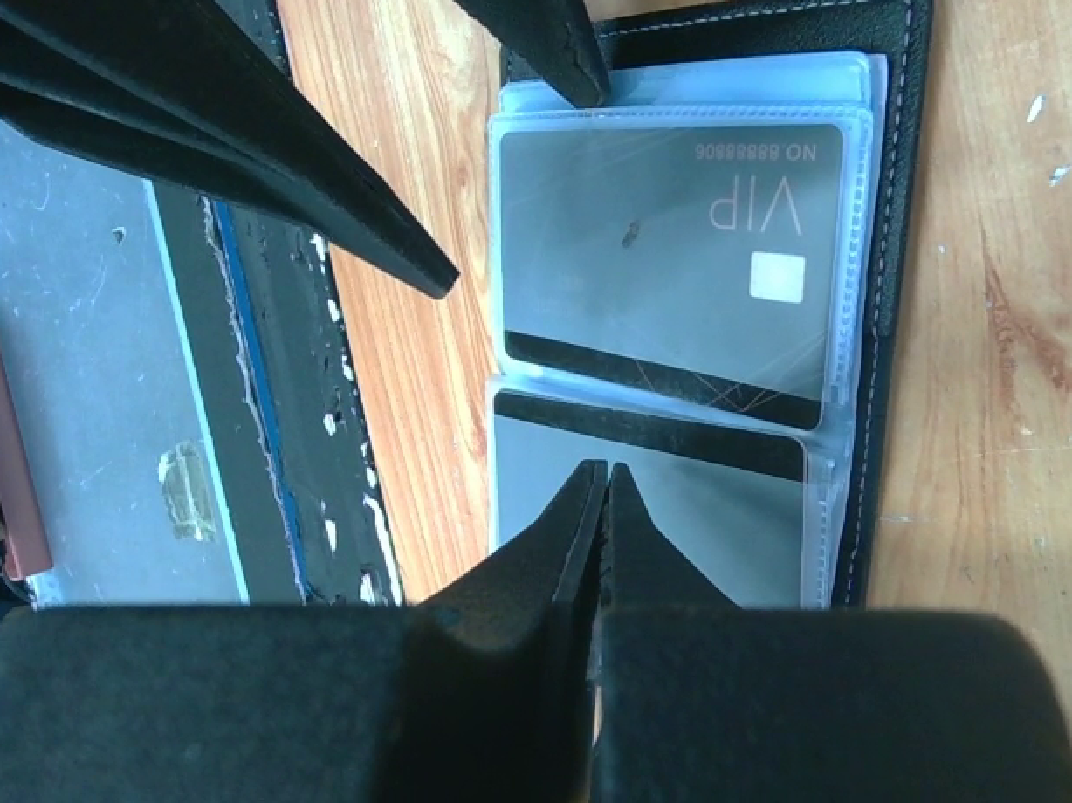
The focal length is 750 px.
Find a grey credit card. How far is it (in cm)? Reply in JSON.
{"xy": [669, 234], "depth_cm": 15.0}
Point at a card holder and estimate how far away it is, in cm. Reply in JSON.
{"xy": [870, 16], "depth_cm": 12.5}
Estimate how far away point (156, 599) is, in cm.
41.4
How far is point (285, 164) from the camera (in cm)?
10.9
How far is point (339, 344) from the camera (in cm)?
25.6
